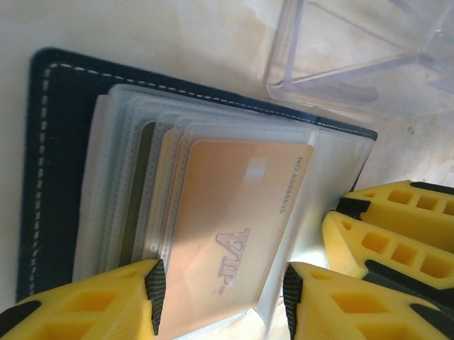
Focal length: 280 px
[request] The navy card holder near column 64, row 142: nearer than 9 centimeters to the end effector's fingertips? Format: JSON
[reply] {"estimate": true}
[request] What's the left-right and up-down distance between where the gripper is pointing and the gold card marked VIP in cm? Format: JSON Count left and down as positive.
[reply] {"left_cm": -0.4, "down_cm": -0.9}
